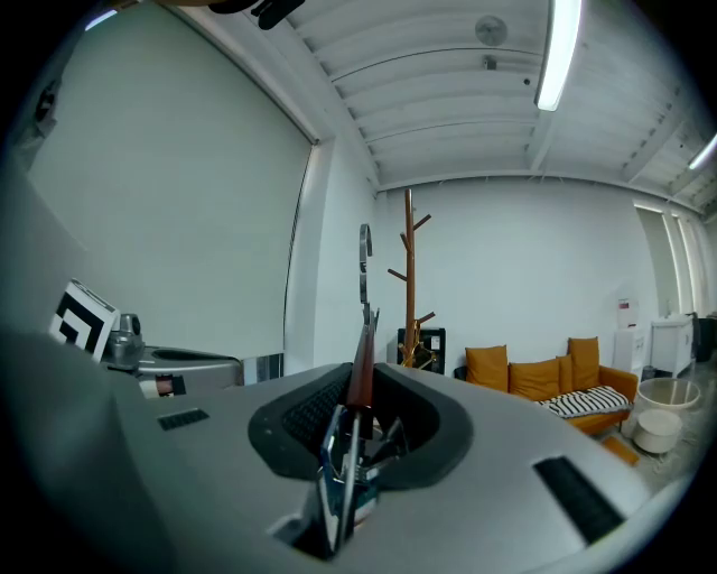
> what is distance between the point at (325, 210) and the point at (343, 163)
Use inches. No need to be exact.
around 24 in
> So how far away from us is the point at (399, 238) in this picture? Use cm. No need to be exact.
around 194 cm
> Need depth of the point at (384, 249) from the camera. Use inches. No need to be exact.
around 78 in
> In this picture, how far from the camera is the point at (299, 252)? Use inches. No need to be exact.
around 41 in
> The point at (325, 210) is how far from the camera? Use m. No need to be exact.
around 1.05 m
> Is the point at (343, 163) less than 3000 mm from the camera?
yep
